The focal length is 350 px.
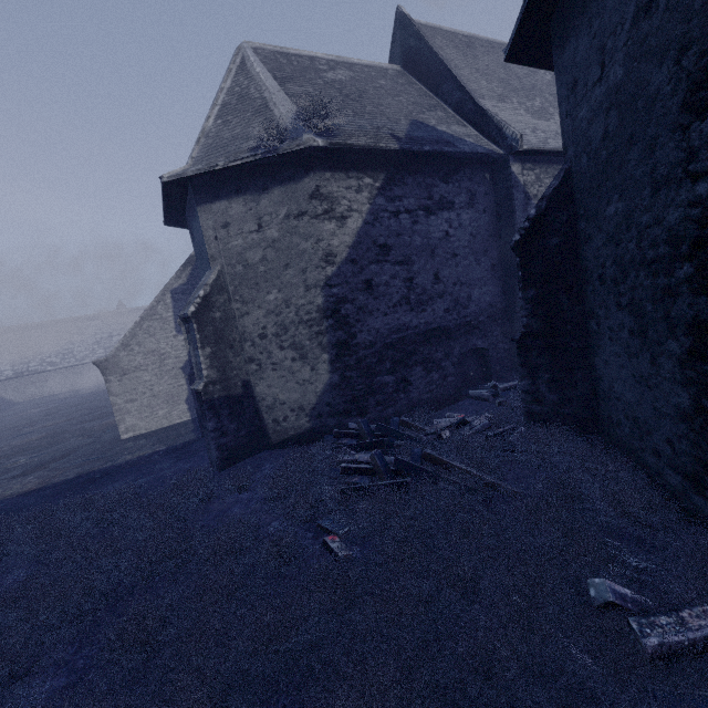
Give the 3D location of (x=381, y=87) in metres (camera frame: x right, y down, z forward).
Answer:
(0.86, -8.47, 11.27)

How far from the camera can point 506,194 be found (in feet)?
35.2

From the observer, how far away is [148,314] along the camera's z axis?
1458cm

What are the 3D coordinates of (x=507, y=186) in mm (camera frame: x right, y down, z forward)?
(4616, -5049, 10664)

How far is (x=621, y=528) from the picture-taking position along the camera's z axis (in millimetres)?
4336

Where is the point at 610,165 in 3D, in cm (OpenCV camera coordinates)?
(341, -251, 471)

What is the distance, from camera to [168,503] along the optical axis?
6.78 meters

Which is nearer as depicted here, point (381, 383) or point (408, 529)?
point (408, 529)

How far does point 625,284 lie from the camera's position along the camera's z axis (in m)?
4.80

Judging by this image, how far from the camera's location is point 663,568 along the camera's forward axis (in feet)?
11.6

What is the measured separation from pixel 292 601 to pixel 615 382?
18.1 feet

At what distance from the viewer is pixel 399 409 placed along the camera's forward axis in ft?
31.6

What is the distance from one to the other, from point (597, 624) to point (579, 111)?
651 cm

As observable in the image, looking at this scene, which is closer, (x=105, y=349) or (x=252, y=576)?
(x=252, y=576)

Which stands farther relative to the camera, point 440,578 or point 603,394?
point 603,394

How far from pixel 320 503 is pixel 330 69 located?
1263cm

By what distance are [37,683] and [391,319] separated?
27.6 feet

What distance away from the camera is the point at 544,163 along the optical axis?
1115cm

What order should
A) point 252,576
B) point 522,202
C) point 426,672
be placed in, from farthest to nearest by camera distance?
1. point 522,202
2. point 252,576
3. point 426,672

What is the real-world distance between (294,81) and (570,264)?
347 inches

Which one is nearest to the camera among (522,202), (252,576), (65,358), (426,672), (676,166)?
(426,672)

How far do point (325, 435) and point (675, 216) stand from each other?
25.6 feet

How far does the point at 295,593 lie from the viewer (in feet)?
13.1
